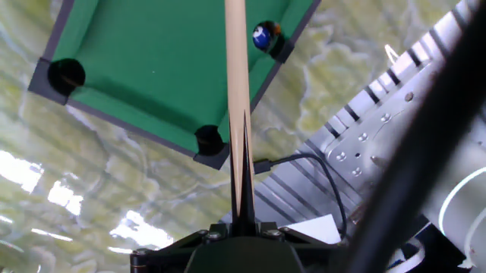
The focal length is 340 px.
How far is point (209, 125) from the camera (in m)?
0.448
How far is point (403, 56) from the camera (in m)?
0.531
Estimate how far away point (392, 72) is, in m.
0.535
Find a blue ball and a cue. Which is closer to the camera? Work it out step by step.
Blue ball: at (262, 37), depth ≈ 40.9 cm
Cue: at (238, 124), depth ≈ 16.8 cm
Compare the depths: 16.8 < 40.9
Closer to the camera: cue
